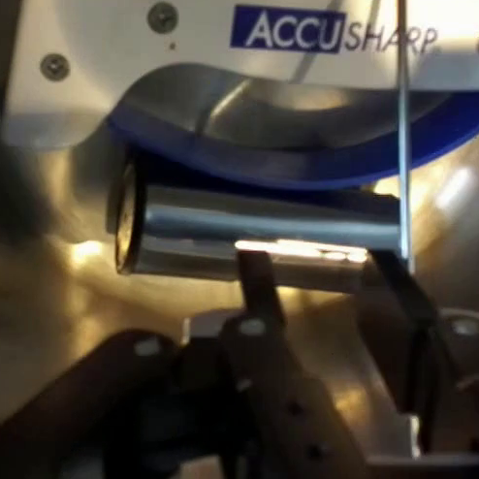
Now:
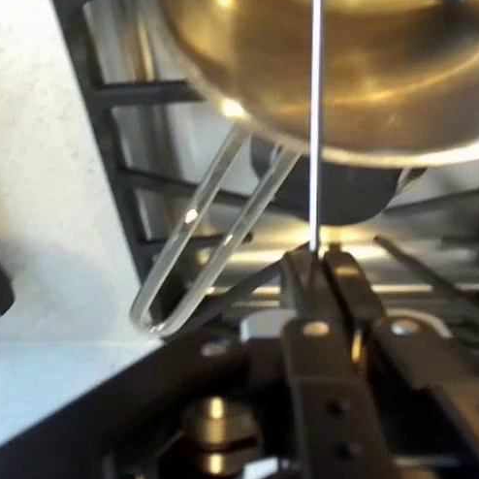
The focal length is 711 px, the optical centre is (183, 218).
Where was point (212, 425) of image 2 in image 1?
moved
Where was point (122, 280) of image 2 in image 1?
out of view
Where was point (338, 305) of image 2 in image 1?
on the gripper
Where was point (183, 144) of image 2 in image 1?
out of view
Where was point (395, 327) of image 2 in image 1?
on the gripper
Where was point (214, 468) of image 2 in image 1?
moved
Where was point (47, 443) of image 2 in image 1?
on the gripper
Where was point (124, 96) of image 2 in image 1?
out of view
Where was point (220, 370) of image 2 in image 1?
on the gripper
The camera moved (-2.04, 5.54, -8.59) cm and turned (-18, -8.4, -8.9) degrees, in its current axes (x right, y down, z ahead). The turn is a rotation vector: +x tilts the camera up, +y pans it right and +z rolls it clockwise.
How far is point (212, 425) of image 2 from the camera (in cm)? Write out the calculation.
Match in image 1: it moved, so can't triangulate
Depth ≈ 12.1 cm
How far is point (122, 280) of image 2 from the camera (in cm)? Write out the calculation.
Match in image 1: out of view, so can't triangulate
Depth ≈ 57.0 cm
